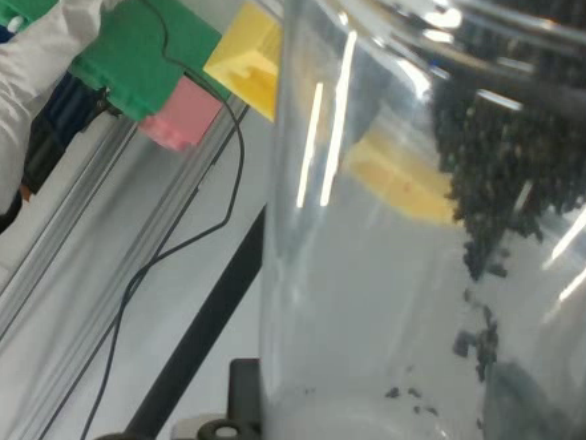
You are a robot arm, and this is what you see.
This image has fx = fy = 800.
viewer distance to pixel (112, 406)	1.9 metres
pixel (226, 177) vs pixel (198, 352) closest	pixel (198, 352)
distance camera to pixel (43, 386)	2.3 metres
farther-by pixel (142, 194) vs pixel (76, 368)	0.4 metres
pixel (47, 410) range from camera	2.1 metres
